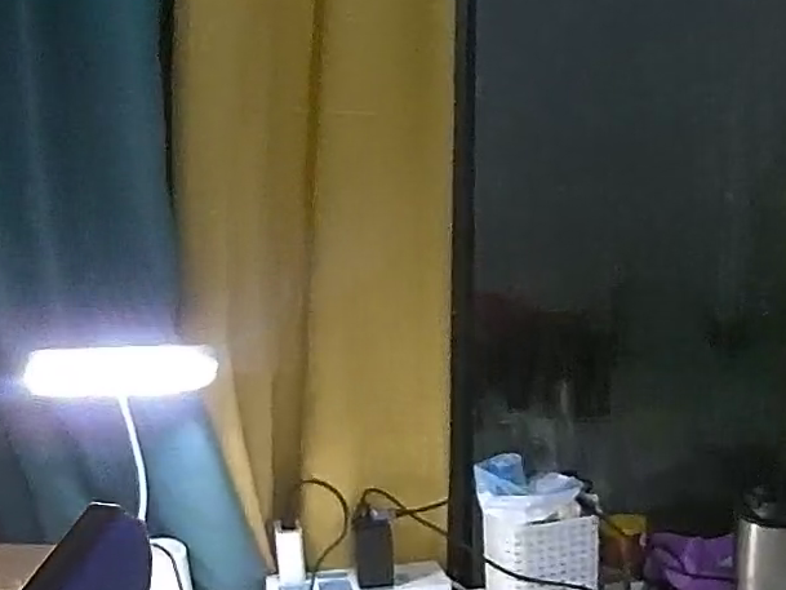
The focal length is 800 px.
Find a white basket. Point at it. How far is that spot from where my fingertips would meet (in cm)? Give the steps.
Where the fingertips would meet: at (489, 506), depth ≈ 12.9 cm
White basket: at (528, 546), depth ≈ 71.8 cm
Forward = object depth − fingertip depth = 71.8 − 12.9 = 58.9 cm
Right of the fingertips ≈ 4.1 cm
Down from the fingertips ≈ 20.6 cm
Total distance = √(forward² + right² + down²) = √(58.9² + 4.1² + 20.6²) = 62.5 cm
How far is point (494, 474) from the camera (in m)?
0.739
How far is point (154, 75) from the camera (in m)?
0.617
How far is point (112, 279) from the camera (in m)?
0.648
